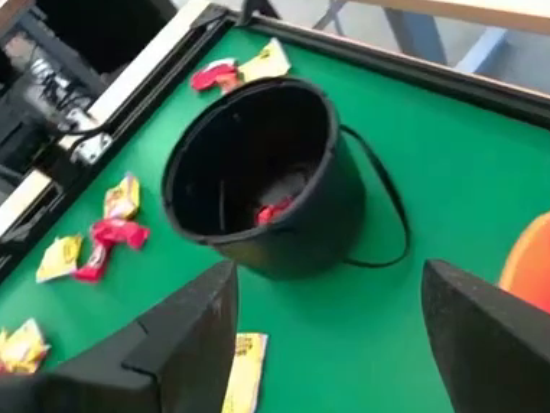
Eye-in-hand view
- Which of these two is further from the camera: the yellow packet located at (238, 407), the black bucket?
- the black bucket
- How far is the yellow packet located at (238, 407) located from the black bucket located at (262, 159) (centimetres)?
- approx. 25.1 centimetres
- narrower than 23 centimetres, the black bucket? Reply YES or NO.
- YES
